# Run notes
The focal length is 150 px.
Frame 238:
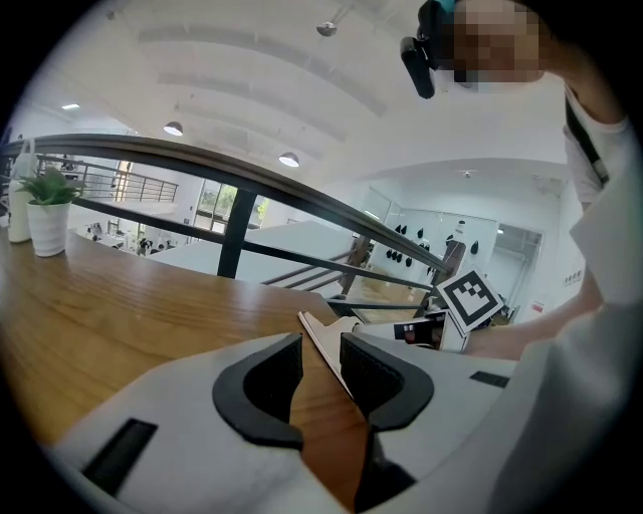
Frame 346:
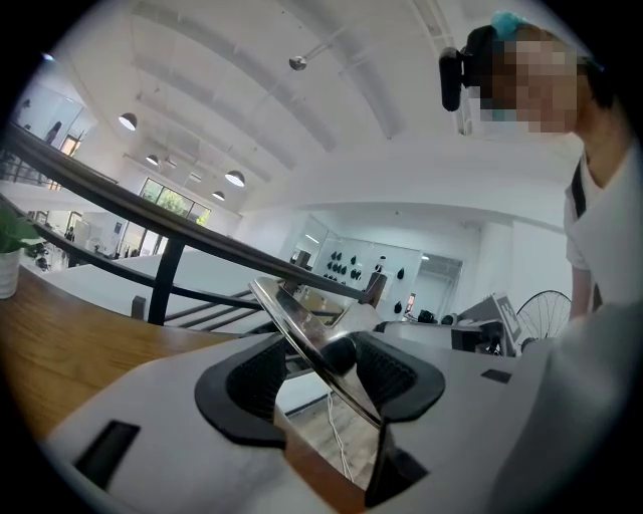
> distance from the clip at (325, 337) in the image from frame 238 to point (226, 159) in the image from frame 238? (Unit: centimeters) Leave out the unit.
52.0
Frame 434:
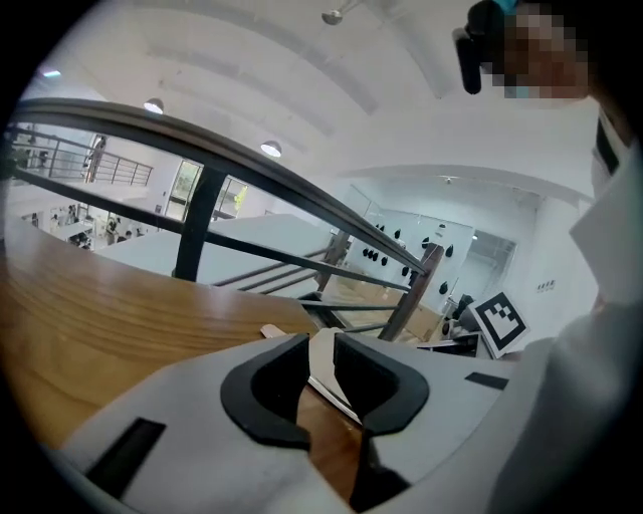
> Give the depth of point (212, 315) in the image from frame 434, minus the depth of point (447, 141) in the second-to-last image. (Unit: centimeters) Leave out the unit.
-132.2
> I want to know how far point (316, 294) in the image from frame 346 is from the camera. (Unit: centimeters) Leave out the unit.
431.5
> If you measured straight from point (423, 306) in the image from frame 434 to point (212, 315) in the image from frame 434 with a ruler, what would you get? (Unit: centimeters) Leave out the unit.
327.3
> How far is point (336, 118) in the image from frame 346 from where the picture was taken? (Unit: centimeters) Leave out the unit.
242.2
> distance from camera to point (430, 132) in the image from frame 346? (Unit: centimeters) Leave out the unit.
171.8
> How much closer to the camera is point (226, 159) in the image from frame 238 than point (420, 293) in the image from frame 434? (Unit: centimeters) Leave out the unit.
105.1
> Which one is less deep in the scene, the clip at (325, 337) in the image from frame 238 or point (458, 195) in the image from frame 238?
clip at (325, 337) in the image from frame 238
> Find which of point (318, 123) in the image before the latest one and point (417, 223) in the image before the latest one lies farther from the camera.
point (417, 223) in the image before the latest one
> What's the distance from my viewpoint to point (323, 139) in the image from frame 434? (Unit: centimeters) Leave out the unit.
392.0
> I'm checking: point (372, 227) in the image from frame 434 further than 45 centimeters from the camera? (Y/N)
Y.
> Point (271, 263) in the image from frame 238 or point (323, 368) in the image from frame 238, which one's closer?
point (323, 368) in the image from frame 238
